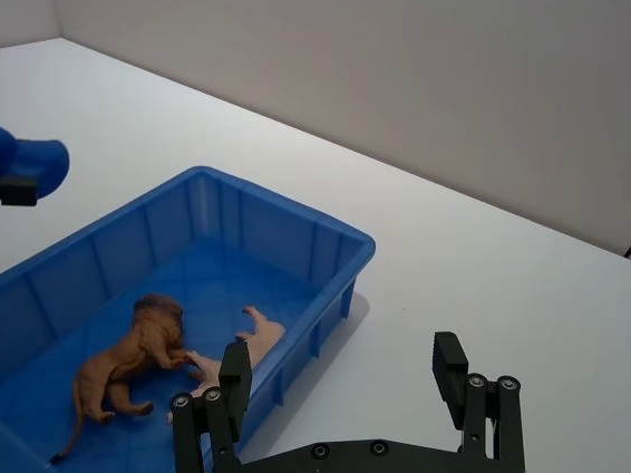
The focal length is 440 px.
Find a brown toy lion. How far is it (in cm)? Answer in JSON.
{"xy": [154, 338], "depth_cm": 28.6}
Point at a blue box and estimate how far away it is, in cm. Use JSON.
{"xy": [211, 240], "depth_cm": 41.4}
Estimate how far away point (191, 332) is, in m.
0.334
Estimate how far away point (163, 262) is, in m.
0.382
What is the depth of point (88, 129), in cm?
56.8
